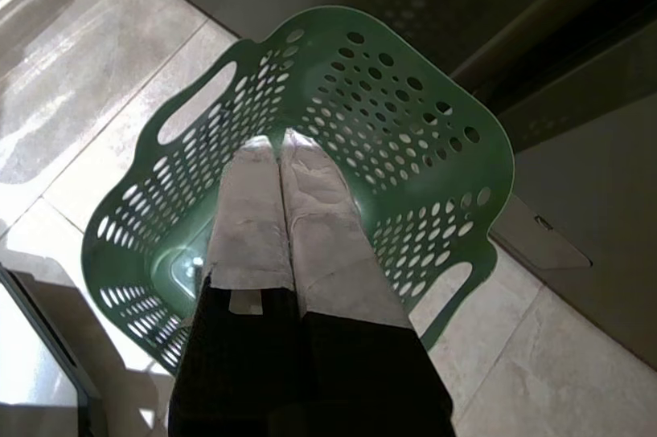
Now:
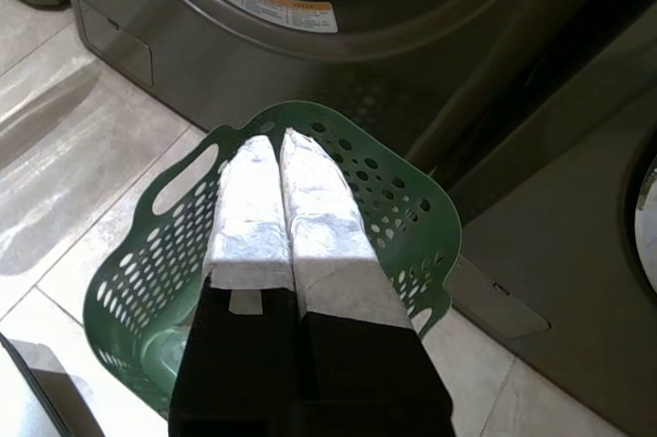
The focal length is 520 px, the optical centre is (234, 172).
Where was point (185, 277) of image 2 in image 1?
[198, 194]
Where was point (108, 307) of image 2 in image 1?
[113, 238]
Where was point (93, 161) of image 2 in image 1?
[99, 59]
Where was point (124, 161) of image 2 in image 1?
[133, 61]
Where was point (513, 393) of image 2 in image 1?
[536, 320]
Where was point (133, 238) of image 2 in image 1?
[138, 169]
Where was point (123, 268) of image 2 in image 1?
[127, 200]
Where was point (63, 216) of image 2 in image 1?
[67, 121]
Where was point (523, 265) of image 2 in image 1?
[576, 202]
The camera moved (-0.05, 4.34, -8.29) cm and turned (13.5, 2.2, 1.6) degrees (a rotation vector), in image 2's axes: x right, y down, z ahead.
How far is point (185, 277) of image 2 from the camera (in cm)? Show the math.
In image 1: (198, 194)
Lens distortion: small
Without the rotation = (198, 194) rotated by (-13.5, -2.2, -1.6) degrees = (178, 322)
Shift in y = 322 - 277 = 45 px
Pixels from centre = 322 - 172 = 150 px
Depth = (focal length * move down - pixels from centre * move ahead) / shift = (520 * 4.34 - 150 * (-8.29)) / 45 = (2256.8 - (-1243.5)) / 45 = 3500.3 / 45 = 77.8 cm
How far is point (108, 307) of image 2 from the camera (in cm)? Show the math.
In image 1: (113, 238)
Lens distortion: small
Without the rotation = (113, 238) rotated by (-13.5, -2.2, -1.6) degrees = (87, 374)
Shift in y = 374 - 307 = 67 px
Pixels from centre = 374 - 172 = 202 px
Depth = (focal length * move down - pixels from centre * move ahead) / shift = (520 * 4.34 - 202 * (-8.29)) / 67 = (2256.8 - (-1674.58)) / 67 = 3931.38 / 67 = 58.7 cm
